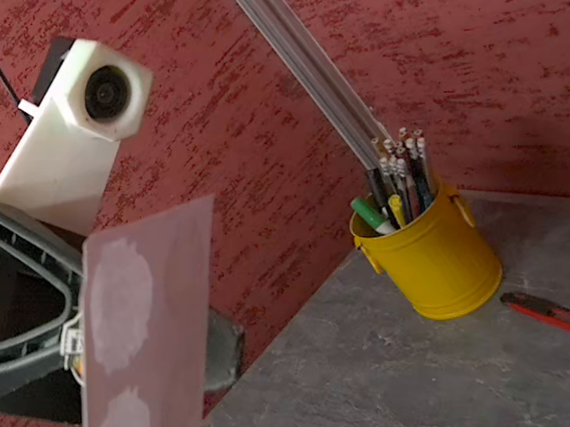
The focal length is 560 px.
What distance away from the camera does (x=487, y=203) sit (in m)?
0.774

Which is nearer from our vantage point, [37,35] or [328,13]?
[37,35]

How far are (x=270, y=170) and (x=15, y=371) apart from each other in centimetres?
68.6

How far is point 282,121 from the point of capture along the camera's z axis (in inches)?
32.55

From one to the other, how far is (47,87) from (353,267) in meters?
0.644

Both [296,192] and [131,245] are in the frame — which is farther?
[296,192]

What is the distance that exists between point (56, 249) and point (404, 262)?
1.697 feet

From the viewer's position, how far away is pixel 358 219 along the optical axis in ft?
2.256

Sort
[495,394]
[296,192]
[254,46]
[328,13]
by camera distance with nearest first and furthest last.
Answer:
[495,394]
[328,13]
[254,46]
[296,192]

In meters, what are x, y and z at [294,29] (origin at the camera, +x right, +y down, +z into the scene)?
(0.003, -0.227, 0.791)

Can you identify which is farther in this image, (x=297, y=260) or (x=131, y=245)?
(x=297, y=260)

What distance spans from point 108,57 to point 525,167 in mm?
616

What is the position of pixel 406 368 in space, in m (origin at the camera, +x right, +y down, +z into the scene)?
(0.109, 0.147, 0.657)

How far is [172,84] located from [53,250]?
614 mm

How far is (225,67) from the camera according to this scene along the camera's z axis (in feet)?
2.547

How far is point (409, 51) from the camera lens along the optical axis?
27.91 inches

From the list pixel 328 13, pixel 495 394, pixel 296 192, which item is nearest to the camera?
pixel 495 394

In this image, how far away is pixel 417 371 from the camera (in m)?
0.646

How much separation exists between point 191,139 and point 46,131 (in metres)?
0.555

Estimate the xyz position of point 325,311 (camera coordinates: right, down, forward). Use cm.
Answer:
(4.0, 11.8, 79.4)

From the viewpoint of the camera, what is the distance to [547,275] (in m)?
0.653

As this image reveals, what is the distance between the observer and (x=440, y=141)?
2.663 ft

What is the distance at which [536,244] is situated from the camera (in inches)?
27.16
